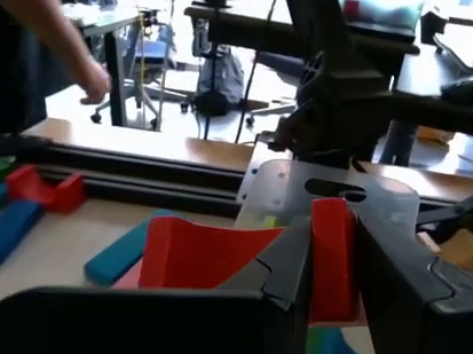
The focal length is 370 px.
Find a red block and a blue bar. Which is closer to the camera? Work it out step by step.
Red block: at (332, 260), depth ≈ 8.5 cm
Blue bar: at (123, 256), depth ≈ 29.9 cm
Comparison: 8.5 < 29.9
Closer: red block
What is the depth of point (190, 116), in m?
2.67
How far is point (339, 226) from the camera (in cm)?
8.8
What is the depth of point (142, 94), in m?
2.27
